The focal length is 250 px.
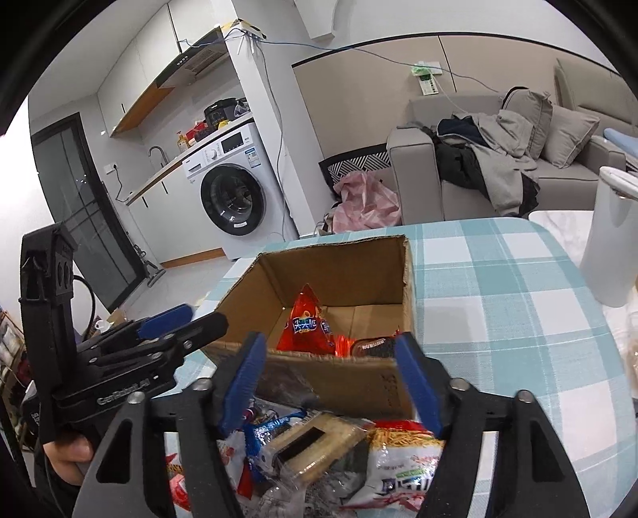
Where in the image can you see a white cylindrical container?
(614, 239)

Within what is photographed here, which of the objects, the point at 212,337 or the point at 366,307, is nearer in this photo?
the point at 212,337

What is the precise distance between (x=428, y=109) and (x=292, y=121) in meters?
1.02

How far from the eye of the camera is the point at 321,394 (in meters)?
0.21

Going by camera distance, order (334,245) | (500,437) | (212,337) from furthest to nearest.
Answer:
(334,245) → (212,337) → (500,437)

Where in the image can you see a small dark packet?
(373, 346)

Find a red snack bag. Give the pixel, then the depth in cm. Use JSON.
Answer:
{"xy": [305, 322], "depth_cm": 27.2}

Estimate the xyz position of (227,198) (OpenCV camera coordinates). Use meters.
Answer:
(-0.772, -0.581, 1.652)

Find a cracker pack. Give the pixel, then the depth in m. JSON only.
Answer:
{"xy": [315, 438], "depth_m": 0.174}

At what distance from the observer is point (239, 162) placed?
55.18 inches

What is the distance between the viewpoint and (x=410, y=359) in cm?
9.1

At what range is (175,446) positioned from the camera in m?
0.24

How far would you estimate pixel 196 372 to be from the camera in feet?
1.20

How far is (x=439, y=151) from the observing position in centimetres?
103.3

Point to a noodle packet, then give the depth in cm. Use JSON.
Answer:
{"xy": [406, 450], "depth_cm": 14.8}

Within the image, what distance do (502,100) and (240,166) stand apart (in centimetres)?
190.7

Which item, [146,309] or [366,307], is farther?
[146,309]

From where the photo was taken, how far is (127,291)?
6.804 feet

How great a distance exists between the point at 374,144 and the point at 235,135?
110.4 centimetres

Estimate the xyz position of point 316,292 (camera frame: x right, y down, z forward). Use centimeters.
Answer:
(-2.1, 2.5, 37.2)

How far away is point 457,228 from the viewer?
0.46 meters

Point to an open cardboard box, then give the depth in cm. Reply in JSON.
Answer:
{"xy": [339, 271], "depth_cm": 33.9}

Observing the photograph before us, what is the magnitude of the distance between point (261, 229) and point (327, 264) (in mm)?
1521
